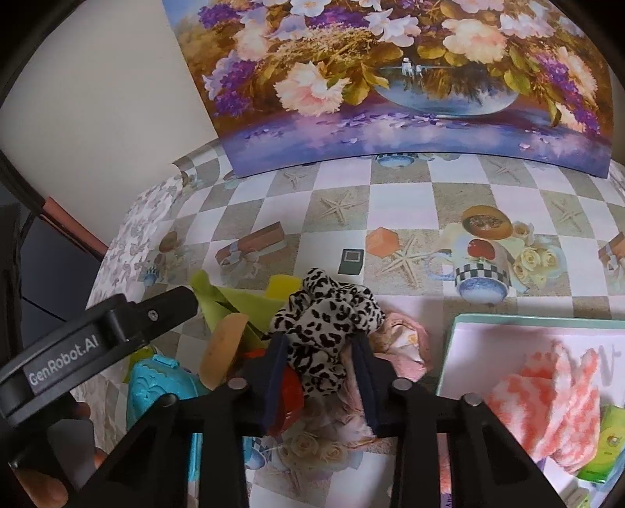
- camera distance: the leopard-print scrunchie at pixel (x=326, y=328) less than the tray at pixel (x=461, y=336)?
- Yes.
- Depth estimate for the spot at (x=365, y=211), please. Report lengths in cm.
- It's roughly 22.8 cm from the lens.
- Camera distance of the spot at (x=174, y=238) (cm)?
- Roughly 34.0 cm from the viewpoint.
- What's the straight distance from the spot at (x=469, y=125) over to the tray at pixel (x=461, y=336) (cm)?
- It's about 22.9 cm.
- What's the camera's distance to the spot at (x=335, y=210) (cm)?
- Depth: 24.2 cm.
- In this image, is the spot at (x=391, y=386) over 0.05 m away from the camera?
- Yes.
